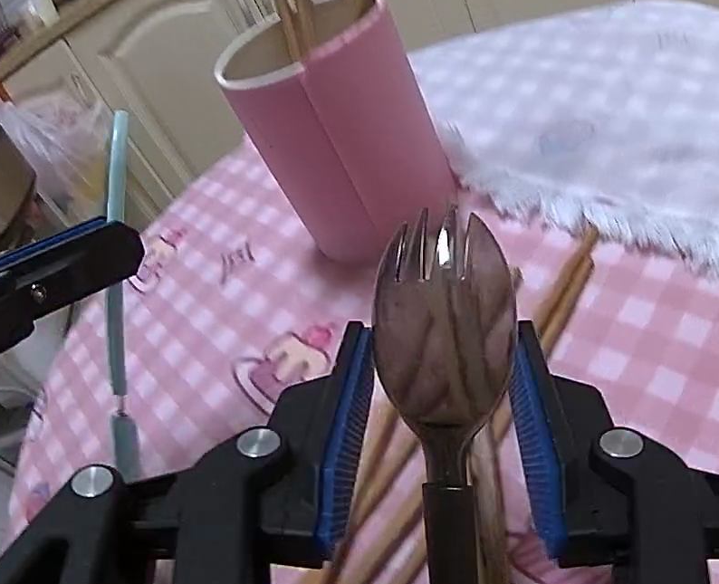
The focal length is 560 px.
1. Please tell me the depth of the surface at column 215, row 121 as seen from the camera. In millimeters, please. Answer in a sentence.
The surface at column 215, row 121 is at a depth of 1246 mm.
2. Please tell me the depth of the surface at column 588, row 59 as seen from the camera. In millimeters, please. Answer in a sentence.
The surface at column 588, row 59 is at a depth of 300 mm.
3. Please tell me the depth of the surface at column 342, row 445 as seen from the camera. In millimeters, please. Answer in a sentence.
The surface at column 342, row 445 is at a depth of 89 mm.
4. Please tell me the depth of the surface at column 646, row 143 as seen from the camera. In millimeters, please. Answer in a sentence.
The surface at column 646, row 143 is at a depth of 239 mm.
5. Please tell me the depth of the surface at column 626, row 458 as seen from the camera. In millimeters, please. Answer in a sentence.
The surface at column 626, row 458 is at a depth of 74 mm.
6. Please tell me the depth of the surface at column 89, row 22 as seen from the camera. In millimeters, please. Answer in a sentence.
The surface at column 89, row 22 is at a depth of 1015 mm.
